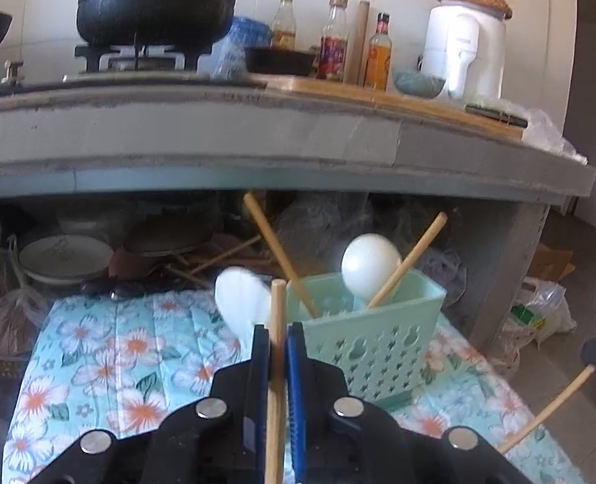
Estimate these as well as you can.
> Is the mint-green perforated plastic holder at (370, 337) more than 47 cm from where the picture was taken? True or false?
False
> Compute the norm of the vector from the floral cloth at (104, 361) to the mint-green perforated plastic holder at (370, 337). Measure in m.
The floral cloth at (104, 361) and the mint-green perforated plastic holder at (370, 337) are 0.285 m apart.
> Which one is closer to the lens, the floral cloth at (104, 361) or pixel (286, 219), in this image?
Between the floral cloth at (104, 361) and pixel (286, 219), the lens is nearest to the floral cloth at (104, 361).
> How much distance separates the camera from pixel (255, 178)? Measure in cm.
In this image, the depth of pixel (255, 178) is roughly 43.2 cm.
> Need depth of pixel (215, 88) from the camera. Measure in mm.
Pixel (215, 88) appears at a camera distance of 342 mm.
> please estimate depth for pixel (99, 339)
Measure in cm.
In this image, the depth of pixel (99, 339) is roughly 37.6 cm.
